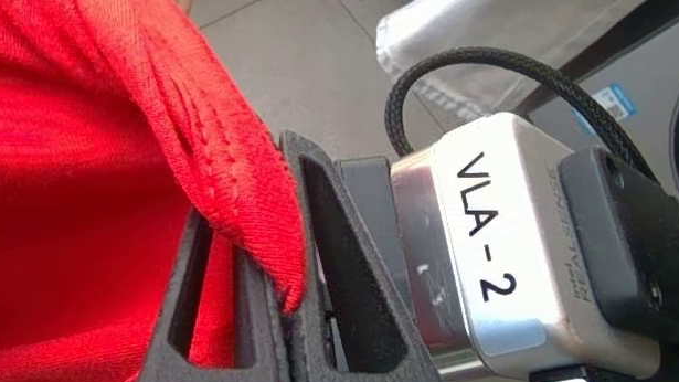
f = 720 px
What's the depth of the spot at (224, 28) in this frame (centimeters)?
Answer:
126.7
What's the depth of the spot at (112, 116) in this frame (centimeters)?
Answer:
14.0
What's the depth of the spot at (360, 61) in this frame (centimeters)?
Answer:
142.2
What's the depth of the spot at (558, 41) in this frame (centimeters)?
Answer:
71.9
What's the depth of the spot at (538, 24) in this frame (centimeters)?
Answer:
70.7
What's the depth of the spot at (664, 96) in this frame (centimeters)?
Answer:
139.6
